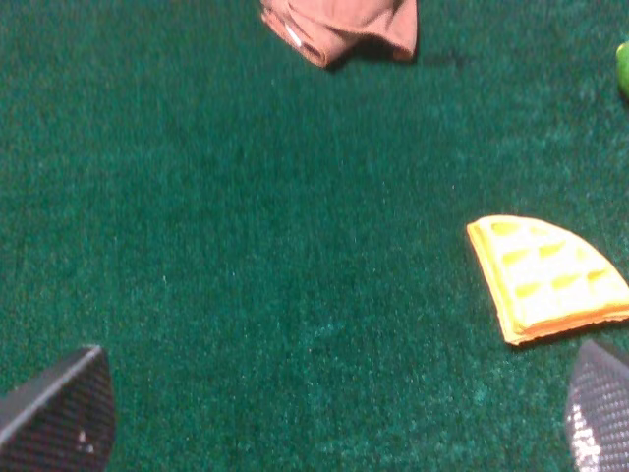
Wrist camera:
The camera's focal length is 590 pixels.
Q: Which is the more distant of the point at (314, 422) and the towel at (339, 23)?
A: the towel at (339, 23)
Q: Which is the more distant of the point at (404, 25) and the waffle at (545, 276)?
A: the point at (404, 25)
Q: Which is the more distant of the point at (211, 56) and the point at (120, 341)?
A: the point at (211, 56)
